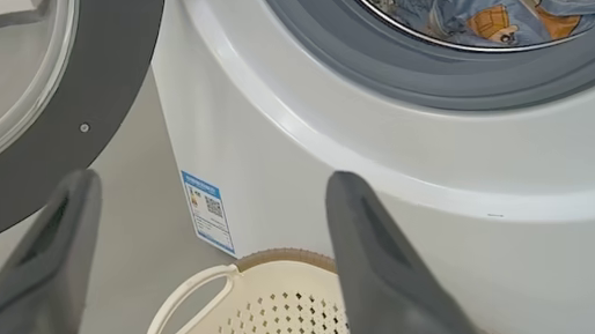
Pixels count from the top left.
Q: What is the distance between point (401,154) and point (38,49), measured point to point? [centimetres] Return JSON.
A: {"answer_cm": 29.3}
Q: Give the 3D distance separating point (21,191) and point (434,223). [centimetres] Return JSON.
A: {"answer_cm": 32.9}
Q: Figure out whether point (252,209) or point (38,49) is nearer the camera. Return JSON.
A: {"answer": "point (38,49)"}
Q: Does point (494,154) sit beyond the 30 cm mark from the camera? Return JSON.
A: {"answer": true}
Q: hey which is further back, point (588,154) or point (401,154)
Return JSON.
A: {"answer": "point (401,154)"}
Q: I'd like the distance from the camera to point (21,191). [centimetres] Return JSON.
A: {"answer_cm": 44.6}
Q: Please tell me the depth of point (434,223) as seen from the camera. [centimetres] Return JSON.
A: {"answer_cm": 46.1}
